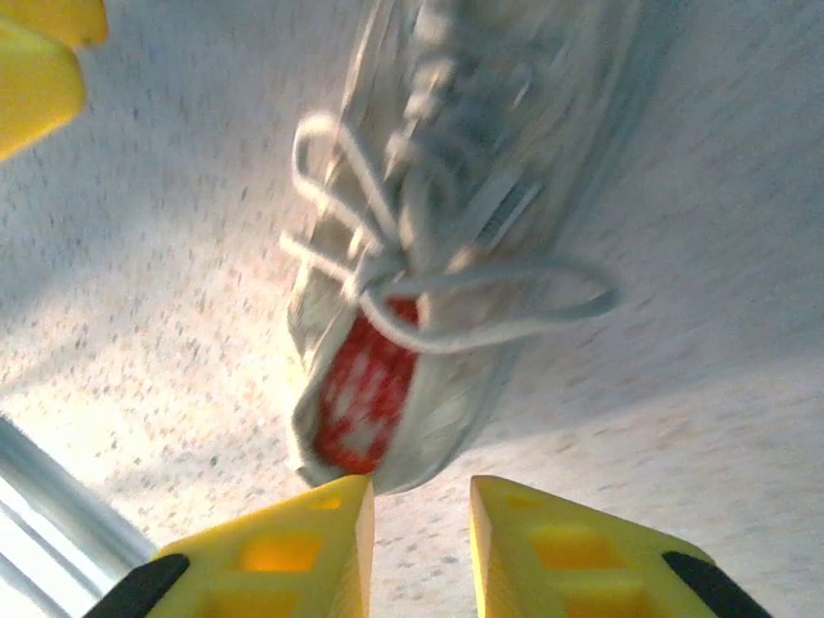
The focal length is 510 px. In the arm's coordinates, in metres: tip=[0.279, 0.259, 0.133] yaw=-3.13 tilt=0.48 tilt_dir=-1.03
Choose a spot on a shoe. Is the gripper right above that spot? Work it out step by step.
Shoe: pixel (458, 140)
Spot straight below the gripper: (474, 416)
Error right in the image ~ -0.002 m
Error up in the image ~ 0.081 m
Image right, in the arm's axes = (cos(yaw), sin(yaw)) = (cos(-3.13), sin(-3.13)) = (-1.000, -0.012)
Image up, in the arm's axes = (-sin(yaw), cos(yaw)) = (0.012, -1.000)
Move = error right * image right + error up * image up = -0.002 * (-1.000, -0.012) + 0.081 * (0.012, -1.000) = (0.003, -0.081) m
New position = tip + move = (0.279, 0.259) + (0.003, -0.081) = (0.282, 0.178) m
Distance to move = sqrt(0.003**2 + (-0.081)**2) = 0.081 m
Lined up (within 0.02 m)? 0.081 >= 0.02, so no
